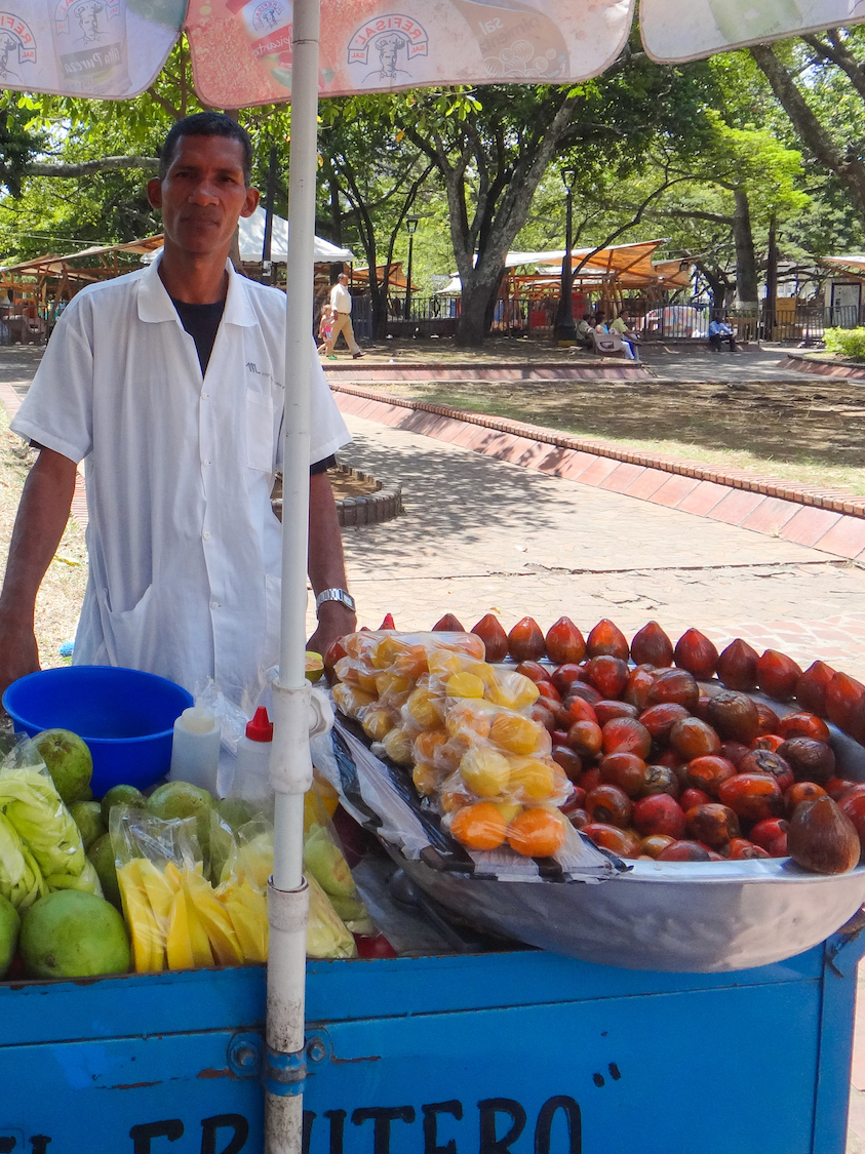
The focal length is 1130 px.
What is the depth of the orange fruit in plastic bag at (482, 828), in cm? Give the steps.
Opposite edges: (449, 824), (507, 824)
True span ≈ 7.9 cm
Span in pixels = 507 − 449 = 58 px
Depth = focal length × true span ÷ span in pixels = 1130 × 7.9 ÷ 58 = 153.9 cm
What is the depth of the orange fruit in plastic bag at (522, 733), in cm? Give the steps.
Opposite edges: (490, 725), (549, 744)
True span ≈ 9.2 cm
Span in pixels = √((549 − 490)² + (744 − 725)²) = 62 px
Depth = focal length × true span ÷ span in pixels = 1130 × 9.2 ÷ 62 = 167.7 cm
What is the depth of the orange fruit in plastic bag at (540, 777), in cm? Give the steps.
Opposite edges: (508, 781), (565, 780)
True span ≈ 8.2 cm
Span in pixels = √((565 − 508)² + (781 − 780)²) = 57 px
Depth = focal length × true span ÷ span in pixels = 1130 × 8.2 ÷ 57 = 162.6 cm
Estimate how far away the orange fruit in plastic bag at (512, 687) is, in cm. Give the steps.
Opposite edges: (486, 690), (538, 690)
True span ≈ 8.9 cm
Span in pixels = 538 − 486 = 52 px
Depth = focal length × true span ÷ span in pixels = 1130 × 8.9 ÷ 52 = 193.4 cm
